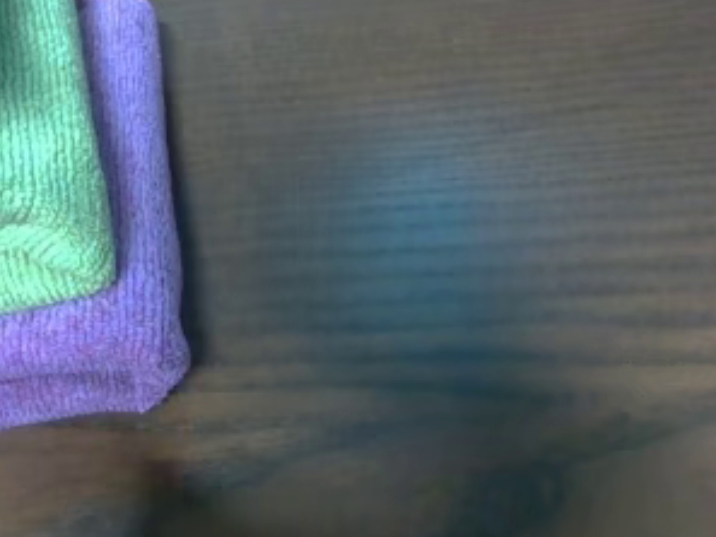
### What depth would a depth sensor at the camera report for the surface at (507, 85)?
234 millimeters.

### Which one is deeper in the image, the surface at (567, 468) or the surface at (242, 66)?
The surface at (242, 66) is the more distant one.

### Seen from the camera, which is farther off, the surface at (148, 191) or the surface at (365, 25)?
The surface at (365, 25), it's more distant.

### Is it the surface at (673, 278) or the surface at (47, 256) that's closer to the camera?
That's the surface at (47, 256).

